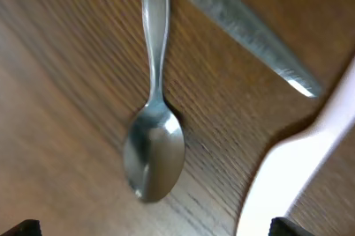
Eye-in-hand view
Operator: hmm, the white plastic utensil seen at (315, 141)... left of my hand or right?
Robot: Right
Operator: How far must the end effector travel sideways and vertically to aim directly at the knife blade seen at (245, 31)?
Robot: Right: 3.5 centimetres / up: 5.9 centimetres
Operator: How big is the gap between the gripper tips and the small metal spoon seen at (155, 150)?
Robot: Around 4.4 centimetres
Operator: Based on the hand-eye camera, up or down to aim at the white plastic utensil seen at (315, 141)?
Robot: Up
Operator: Tell me how much farther the gripper must advance to line up with the knife blade seen at (245, 31).
Robot: Around 4.7 centimetres
